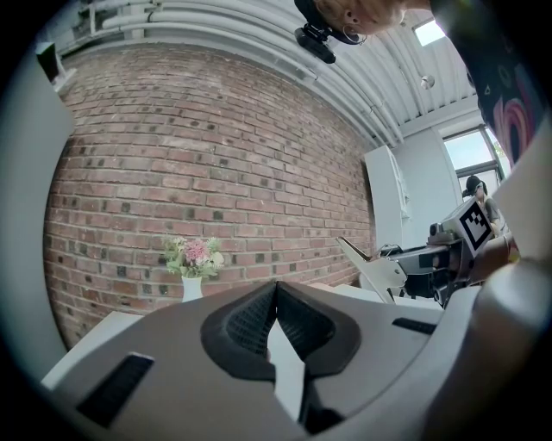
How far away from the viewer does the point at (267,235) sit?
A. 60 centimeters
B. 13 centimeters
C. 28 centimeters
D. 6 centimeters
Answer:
A
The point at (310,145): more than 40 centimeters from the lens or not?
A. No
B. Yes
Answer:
B
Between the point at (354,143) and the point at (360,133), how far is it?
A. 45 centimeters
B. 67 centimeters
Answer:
A
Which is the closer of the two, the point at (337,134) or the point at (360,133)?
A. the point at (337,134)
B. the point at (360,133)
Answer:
A
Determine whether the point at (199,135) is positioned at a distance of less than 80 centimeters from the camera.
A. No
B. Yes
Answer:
B
